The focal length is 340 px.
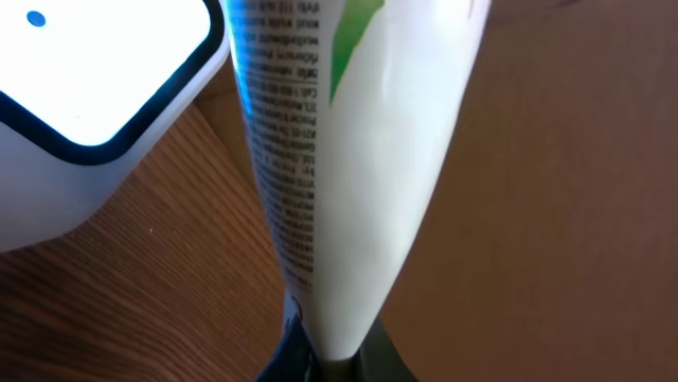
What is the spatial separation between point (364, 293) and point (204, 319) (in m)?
0.196

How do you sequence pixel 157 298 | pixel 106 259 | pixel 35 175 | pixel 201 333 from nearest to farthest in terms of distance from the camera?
pixel 35 175 < pixel 106 259 < pixel 157 298 < pixel 201 333

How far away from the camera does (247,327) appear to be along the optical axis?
26.3 cm

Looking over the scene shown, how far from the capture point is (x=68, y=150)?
10.6 centimetres

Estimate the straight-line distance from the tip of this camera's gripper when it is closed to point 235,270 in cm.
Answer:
18.3

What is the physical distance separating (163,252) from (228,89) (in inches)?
4.65

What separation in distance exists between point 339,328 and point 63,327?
15.3cm

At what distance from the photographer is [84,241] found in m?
0.165

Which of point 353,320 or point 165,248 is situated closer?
point 353,320

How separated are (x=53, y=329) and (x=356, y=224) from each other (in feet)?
0.540

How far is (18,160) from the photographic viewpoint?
100 millimetres

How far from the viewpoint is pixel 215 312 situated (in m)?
0.236

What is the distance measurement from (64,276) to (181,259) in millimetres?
66

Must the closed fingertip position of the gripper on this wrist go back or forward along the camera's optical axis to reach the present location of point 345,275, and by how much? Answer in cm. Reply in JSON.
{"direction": "back", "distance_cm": 3.1}

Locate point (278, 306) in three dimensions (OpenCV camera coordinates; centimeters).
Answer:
(-5.1, 10.3, 30.4)

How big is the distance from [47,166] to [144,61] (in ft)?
0.156

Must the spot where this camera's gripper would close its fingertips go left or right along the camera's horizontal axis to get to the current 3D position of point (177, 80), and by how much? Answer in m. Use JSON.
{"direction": "left", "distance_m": 0.062}

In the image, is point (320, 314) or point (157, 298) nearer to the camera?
point (320, 314)

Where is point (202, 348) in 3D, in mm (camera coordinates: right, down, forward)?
(-87, 103, 222)

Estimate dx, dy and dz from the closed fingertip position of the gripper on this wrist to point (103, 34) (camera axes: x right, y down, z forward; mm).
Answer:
(-76, -86, 17)

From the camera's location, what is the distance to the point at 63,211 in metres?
0.113

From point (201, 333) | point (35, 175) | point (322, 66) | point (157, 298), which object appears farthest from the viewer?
point (201, 333)

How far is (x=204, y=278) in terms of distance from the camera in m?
0.231

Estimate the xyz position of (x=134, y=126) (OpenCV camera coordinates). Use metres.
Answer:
(-0.071, -0.022, 0.121)

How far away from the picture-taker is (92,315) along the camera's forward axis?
164 millimetres

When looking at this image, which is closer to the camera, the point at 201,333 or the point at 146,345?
the point at 146,345

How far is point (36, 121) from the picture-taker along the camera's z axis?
0.326 feet
